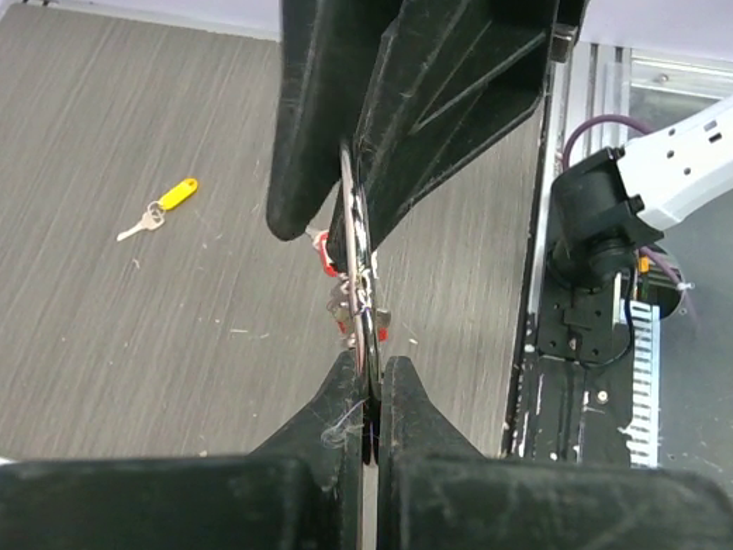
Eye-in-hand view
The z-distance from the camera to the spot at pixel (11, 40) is 28.2 inches.
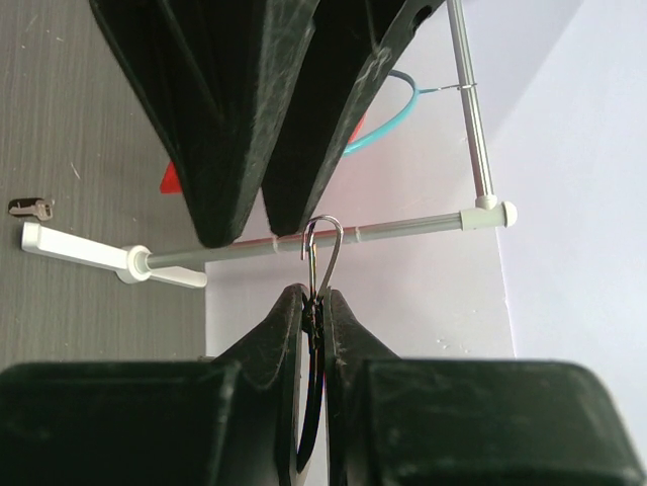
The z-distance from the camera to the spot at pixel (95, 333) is 21.4 inches.
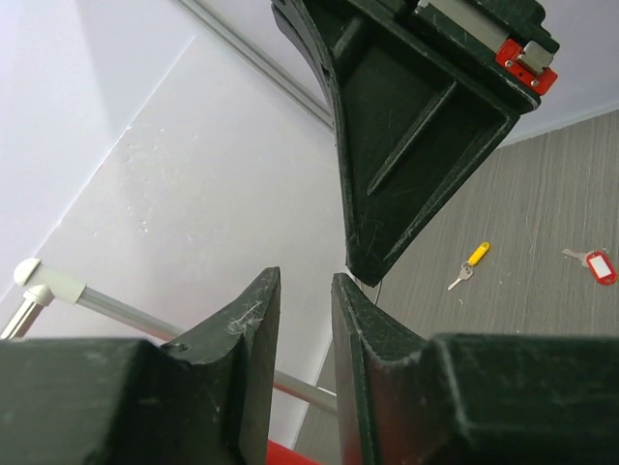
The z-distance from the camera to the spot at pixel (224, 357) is 2.5 inches.
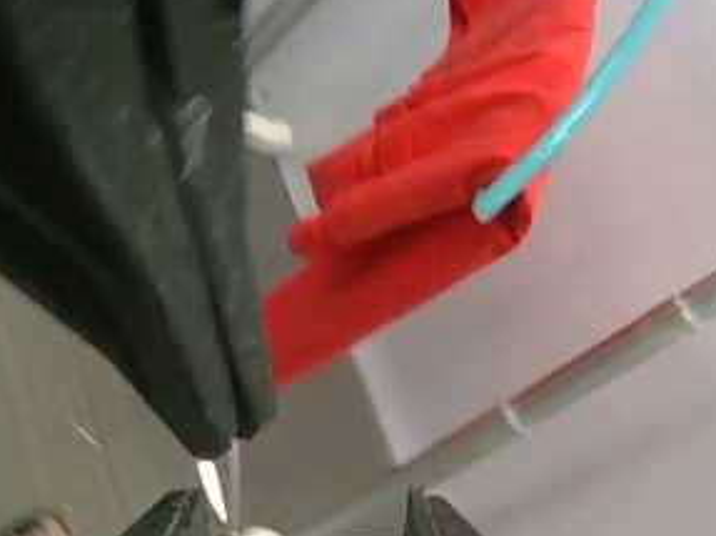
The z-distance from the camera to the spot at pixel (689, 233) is 30.8 inches.
